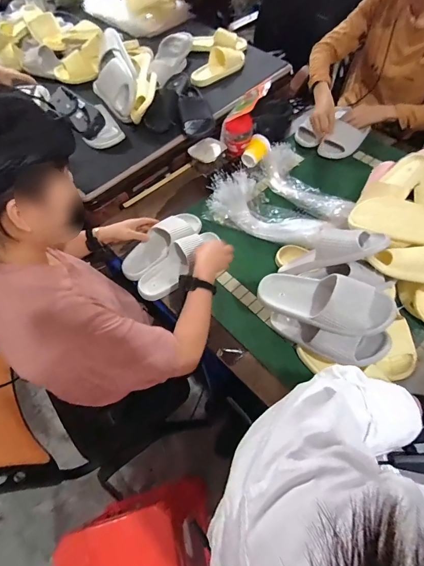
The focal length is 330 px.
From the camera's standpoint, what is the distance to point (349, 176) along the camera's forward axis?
3.298ft

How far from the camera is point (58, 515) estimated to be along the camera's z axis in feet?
3.759

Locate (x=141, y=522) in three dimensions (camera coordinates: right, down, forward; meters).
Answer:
(-0.168, 0.573, 0.770)

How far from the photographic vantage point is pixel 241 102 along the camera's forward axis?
102.7 cm

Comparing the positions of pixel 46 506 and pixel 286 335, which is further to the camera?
pixel 46 506

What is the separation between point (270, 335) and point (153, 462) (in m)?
0.825

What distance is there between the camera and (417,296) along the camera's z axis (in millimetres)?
765

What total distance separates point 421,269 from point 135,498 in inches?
47.14

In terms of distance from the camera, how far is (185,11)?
141.9cm

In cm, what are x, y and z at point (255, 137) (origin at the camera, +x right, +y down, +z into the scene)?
(13.3, -44.6, 102.3)

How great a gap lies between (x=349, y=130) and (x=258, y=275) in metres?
0.536

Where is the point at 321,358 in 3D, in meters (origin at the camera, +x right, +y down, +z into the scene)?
(0.238, 0.165, 0.710)

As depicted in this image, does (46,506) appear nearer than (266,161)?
No

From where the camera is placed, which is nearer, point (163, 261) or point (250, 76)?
point (163, 261)

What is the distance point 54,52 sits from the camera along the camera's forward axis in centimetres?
123.6

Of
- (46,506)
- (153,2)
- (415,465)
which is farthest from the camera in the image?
(153,2)

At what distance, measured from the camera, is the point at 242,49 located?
47.46 inches

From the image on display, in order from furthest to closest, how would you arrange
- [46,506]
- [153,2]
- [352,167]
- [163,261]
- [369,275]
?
[153,2]
[46,506]
[352,167]
[163,261]
[369,275]

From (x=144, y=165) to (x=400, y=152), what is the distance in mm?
849

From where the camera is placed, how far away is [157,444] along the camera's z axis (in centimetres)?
129.1

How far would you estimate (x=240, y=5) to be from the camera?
2.272 meters

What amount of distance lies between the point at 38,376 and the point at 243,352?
443 millimetres

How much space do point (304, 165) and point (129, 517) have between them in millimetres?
1105
